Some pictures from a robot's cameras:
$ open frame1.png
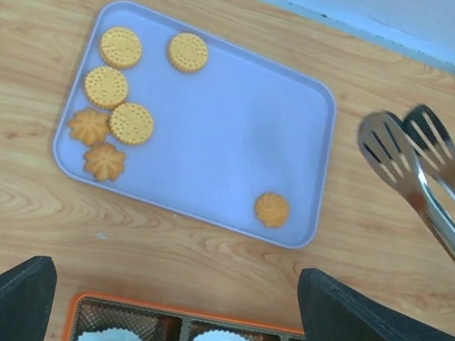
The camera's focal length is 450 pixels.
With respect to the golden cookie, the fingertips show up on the right side of the frame.
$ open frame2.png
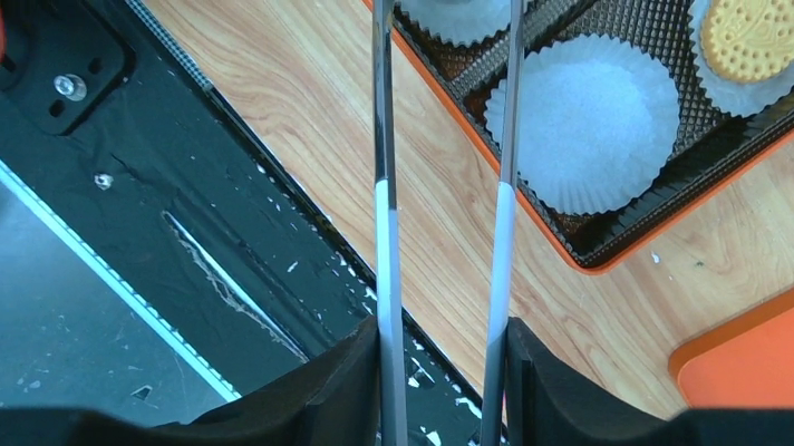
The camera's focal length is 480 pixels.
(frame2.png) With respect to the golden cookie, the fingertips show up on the left side of the frame.
